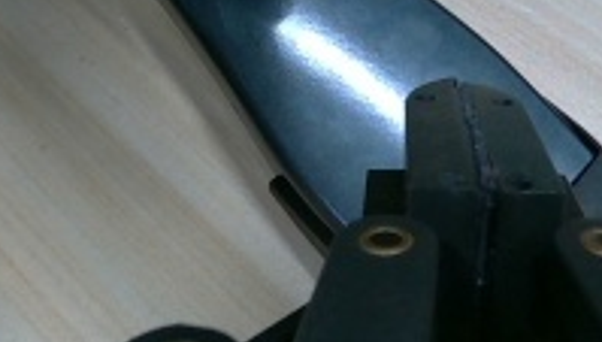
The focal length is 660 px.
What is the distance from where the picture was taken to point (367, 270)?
0.067 m

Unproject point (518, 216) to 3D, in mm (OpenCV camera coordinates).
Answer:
(25, 5, 73)

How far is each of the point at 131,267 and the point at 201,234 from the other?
0.043ft

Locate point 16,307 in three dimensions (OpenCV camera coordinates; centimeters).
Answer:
(-4.8, 2.3, 12.6)

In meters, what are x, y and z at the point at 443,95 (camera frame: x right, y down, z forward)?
(0.020, -0.011, 0.091)

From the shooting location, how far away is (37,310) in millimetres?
125

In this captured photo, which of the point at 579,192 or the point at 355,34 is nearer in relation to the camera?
the point at 579,192

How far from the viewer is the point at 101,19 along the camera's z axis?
0.152 metres

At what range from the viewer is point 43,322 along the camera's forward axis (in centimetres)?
12.4

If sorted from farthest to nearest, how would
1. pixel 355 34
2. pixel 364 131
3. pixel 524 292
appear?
1. pixel 355 34
2. pixel 364 131
3. pixel 524 292

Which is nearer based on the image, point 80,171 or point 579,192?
point 579,192

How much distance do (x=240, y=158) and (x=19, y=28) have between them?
0.061 meters

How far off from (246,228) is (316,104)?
27 mm

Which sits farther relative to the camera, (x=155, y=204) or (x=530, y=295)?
(x=155, y=204)

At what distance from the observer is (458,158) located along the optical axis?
79 millimetres

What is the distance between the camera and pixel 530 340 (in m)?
0.078

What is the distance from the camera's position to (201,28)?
133 mm

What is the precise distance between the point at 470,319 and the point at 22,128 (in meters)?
0.102

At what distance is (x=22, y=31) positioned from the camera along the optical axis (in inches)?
6.01

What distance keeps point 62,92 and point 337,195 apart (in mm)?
77

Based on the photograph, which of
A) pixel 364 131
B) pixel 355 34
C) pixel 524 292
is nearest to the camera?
pixel 524 292

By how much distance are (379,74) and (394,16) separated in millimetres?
14

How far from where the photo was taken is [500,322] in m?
0.078
